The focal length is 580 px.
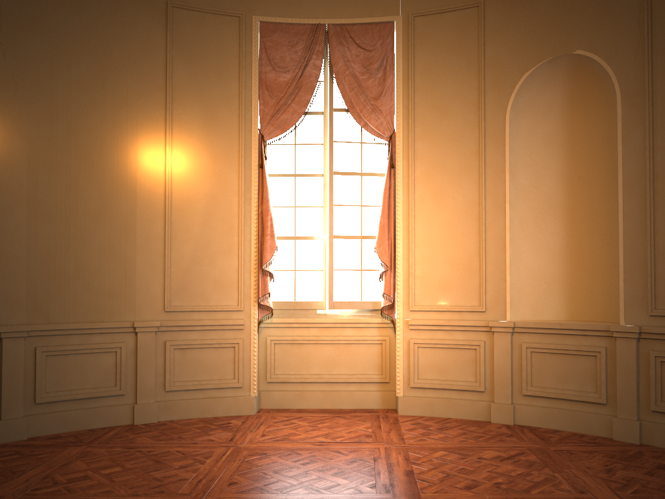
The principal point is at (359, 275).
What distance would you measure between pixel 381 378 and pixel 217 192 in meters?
2.36

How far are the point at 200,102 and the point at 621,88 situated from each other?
362 centimetres

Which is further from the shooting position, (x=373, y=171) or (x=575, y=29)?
(x=373, y=171)

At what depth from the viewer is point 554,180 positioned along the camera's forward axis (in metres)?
5.27

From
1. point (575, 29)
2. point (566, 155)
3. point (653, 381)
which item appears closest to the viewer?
point (653, 381)

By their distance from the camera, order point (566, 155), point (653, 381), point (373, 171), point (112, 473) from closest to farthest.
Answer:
point (112, 473)
point (653, 381)
point (566, 155)
point (373, 171)

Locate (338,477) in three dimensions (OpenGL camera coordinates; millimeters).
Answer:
(-126, -1246, -3557)

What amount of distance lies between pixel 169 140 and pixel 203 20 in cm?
119

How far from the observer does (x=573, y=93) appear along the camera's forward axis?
5.16 metres

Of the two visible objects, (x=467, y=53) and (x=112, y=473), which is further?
(x=467, y=53)

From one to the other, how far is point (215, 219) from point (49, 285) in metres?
1.49

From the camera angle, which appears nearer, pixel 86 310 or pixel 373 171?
pixel 86 310

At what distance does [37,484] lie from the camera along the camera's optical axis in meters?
3.44

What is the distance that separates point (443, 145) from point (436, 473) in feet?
9.83

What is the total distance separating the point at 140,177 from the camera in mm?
5088

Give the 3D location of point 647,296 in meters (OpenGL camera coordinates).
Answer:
(2.19, -0.16, -4.36)

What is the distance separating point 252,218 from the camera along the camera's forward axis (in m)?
5.43

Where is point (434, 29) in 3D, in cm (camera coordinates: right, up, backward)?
(71, 230, -538)

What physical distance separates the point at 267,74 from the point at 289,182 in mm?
1031

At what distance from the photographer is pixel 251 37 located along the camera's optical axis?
17.9 feet

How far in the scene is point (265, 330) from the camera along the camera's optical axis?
18.6 ft

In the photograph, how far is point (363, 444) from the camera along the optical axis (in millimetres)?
4323

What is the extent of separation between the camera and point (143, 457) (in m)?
4.00
